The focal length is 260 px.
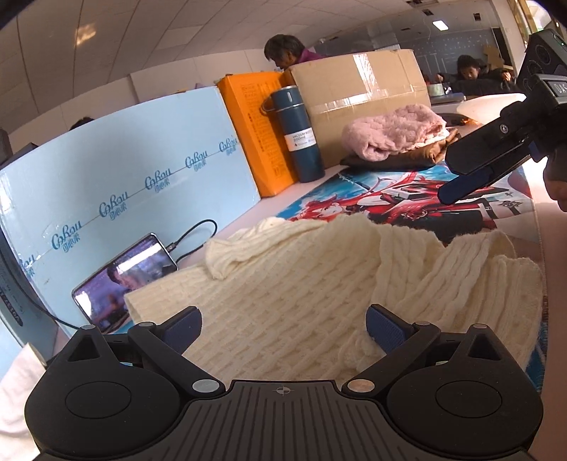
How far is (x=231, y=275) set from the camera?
27.1 centimetres

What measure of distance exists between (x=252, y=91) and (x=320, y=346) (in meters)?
0.53

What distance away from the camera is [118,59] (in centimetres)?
220.7

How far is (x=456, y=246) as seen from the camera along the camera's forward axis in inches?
6.15

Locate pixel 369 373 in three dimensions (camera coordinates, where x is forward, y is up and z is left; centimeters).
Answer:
(6.5, -3.6, -2.4)

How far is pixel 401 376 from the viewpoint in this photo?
0.211 feet

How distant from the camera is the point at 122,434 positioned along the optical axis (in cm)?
3.7

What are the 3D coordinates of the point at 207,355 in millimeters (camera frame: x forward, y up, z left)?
(180, -83, 58)

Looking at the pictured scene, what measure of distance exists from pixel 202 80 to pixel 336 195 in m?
4.32

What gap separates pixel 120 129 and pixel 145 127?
43 mm

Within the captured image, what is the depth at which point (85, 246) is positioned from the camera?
0.927ft

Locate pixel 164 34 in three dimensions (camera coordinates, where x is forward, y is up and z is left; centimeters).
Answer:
(222.2, 258.8, 147.2)

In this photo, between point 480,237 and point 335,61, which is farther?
point 335,61

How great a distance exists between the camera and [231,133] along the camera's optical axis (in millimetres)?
486

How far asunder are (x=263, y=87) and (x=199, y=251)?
0.39 m

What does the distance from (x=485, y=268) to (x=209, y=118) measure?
0.48 m

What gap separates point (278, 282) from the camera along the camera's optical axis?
0.763 feet

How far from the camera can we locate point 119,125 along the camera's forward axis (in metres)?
0.31

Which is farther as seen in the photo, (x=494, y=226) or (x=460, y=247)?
(x=494, y=226)

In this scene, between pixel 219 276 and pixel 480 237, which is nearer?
pixel 480 237

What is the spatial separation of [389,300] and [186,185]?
367 millimetres

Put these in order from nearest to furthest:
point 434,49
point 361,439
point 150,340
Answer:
point 361,439 < point 150,340 < point 434,49

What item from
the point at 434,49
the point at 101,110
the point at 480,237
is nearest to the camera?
the point at 480,237
